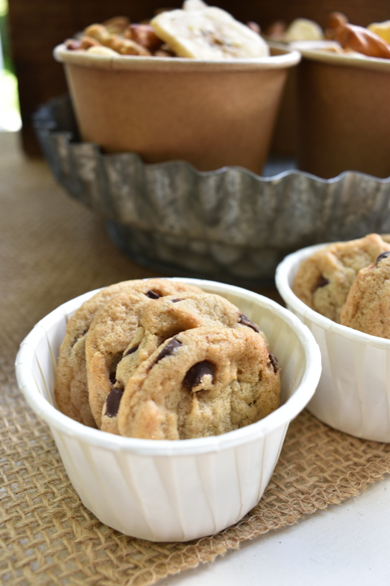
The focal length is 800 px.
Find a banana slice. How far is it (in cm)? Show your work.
Position in the image: (208, 34)
Edge pixels: (150, 23), (267, 47)
Apparent span = √((267 − 150)² + (47 − 23)²) = 119 px
Actual span ≈ 4.5 cm
Distance from the camera = focal length × actual span ÷ apparent span = 800 × 4.5 ÷ 119 = 30.3 cm
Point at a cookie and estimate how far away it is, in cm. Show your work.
Position in the image: (200, 386)
Edge pixels: (118, 413), (275, 360)
Apparent span = √((275 − 118)² + (413 − 360)²) = 166 px
Actual span ≈ 4.4 cm
Distance from the camera = focal length × actual span ÷ apparent span = 800 × 4.4 ÷ 166 = 21.2 cm
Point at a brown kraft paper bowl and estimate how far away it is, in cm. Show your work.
Position in the image: (178, 106)
Edge pixels: (71, 97), (275, 113)
Apparent span = √((275 − 71)² + (113 − 97)²) = 205 px
Actual span ≈ 7.5 cm
Distance from the camera = focal length × actual span ÷ apparent span = 800 × 7.5 ÷ 205 = 29.3 cm
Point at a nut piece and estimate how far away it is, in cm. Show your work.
Position in the image: (143, 36)
Edge pixels: (127, 28), (161, 44)
Apparent span = √((161 − 127)² + (44 − 28)²) = 38 px
Actual span ≈ 1.4 cm
Distance from the camera = focal length × actual span ÷ apparent span = 800 × 1.4 ÷ 38 = 29.5 cm
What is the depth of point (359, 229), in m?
0.296
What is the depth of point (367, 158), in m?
0.310
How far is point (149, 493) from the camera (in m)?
0.204
